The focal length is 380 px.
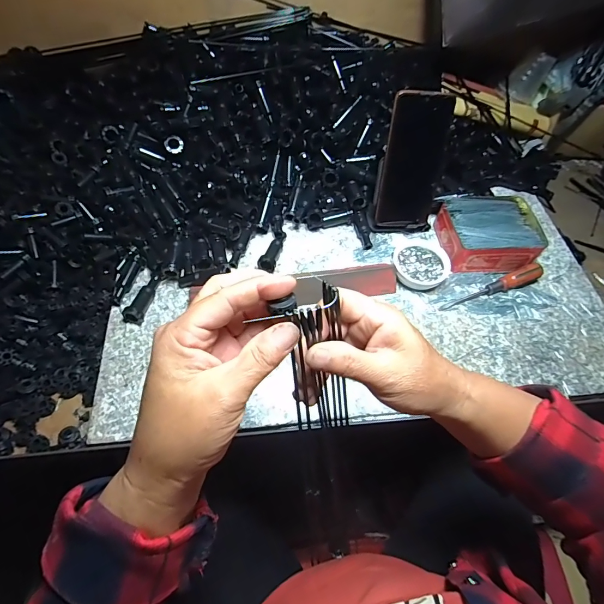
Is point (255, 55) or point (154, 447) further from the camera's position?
point (255, 55)

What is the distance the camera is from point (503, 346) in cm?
46.6

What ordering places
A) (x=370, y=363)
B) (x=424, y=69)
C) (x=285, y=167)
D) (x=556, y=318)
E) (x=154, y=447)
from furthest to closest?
(x=424, y=69)
(x=285, y=167)
(x=556, y=318)
(x=370, y=363)
(x=154, y=447)

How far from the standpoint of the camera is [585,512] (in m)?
0.290

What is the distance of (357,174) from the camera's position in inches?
21.79

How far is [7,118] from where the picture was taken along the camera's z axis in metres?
0.527

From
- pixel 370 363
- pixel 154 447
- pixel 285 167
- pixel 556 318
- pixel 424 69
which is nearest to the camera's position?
pixel 154 447

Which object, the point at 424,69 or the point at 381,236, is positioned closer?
the point at 381,236

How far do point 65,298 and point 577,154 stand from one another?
2.892ft

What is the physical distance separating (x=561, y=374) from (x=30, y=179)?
731mm

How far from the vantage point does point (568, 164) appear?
718 millimetres

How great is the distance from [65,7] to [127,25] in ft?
0.295

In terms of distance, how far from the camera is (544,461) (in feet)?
0.929

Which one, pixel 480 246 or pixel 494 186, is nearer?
pixel 480 246

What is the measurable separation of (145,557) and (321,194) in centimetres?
48.7

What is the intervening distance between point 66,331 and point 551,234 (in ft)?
2.286

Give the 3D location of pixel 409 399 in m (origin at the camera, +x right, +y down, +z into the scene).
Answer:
(0.073, 0.066, 0.255)

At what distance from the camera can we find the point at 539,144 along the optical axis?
69.8 centimetres

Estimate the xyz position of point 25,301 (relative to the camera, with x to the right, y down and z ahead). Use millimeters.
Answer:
(-331, -1, 452)

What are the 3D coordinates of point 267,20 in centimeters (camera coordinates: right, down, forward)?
(-5.4, -44.9, 60.3)

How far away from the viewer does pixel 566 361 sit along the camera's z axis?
46.0 cm

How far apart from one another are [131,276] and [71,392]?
0.499ft

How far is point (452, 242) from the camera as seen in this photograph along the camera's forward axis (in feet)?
1.678
